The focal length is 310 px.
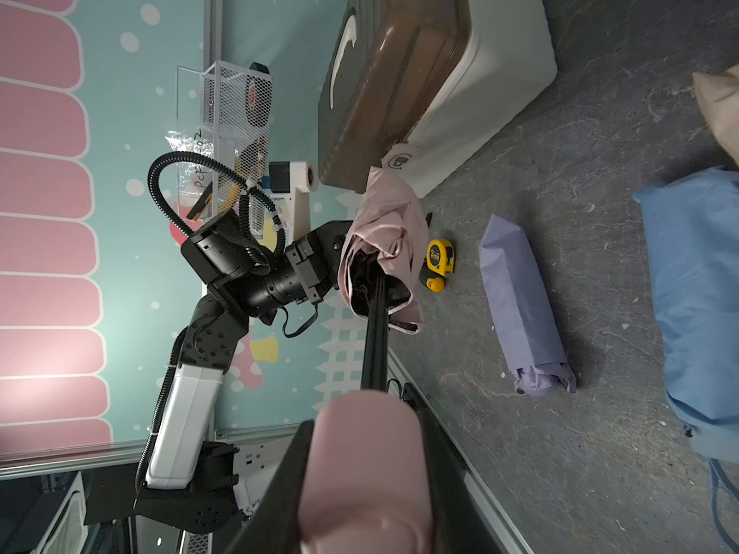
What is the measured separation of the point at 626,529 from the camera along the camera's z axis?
29.8cm

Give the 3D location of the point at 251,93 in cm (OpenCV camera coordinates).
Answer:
(-18.6, -26.8, 47.1)

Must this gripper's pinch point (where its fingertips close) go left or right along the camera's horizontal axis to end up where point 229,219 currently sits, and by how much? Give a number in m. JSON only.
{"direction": "left", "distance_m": 0.154}

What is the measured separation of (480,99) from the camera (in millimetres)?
374

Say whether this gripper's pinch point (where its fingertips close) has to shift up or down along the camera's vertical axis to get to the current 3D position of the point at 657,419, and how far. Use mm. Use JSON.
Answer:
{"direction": "down", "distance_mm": 66}

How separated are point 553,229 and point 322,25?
558mm

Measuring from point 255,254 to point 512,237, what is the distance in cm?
30.6

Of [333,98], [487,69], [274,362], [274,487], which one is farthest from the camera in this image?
[274,362]

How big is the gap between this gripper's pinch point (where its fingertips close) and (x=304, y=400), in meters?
0.816

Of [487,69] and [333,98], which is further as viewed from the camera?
[333,98]

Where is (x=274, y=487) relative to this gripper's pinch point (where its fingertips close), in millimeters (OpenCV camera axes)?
(-19, -3, -26)

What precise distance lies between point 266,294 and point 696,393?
37.6 centimetres

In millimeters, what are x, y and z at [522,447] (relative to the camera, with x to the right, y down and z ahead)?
(192, 200, 404)

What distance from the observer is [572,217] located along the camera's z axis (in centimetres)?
35.2

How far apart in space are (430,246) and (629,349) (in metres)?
0.320

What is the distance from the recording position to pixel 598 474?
322 mm

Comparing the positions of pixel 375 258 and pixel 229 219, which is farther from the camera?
pixel 229 219

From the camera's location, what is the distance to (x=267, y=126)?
0.499m

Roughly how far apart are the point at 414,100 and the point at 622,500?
1.442 feet

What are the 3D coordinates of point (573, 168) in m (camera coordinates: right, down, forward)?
(0.226, -0.113, 0.350)

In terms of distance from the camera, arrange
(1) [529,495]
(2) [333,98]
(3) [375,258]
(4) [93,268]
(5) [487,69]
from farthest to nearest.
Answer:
(4) [93,268]
(2) [333,98]
(1) [529,495]
(5) [487,69]
(3) [375,258]

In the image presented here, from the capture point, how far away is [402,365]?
0.709 metres

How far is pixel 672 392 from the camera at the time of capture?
0.232 meters

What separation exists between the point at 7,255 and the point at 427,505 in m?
0.842

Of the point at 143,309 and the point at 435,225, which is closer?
the point at 435,225

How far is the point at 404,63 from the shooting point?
1.079ft

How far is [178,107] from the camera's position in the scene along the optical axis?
0.524 m
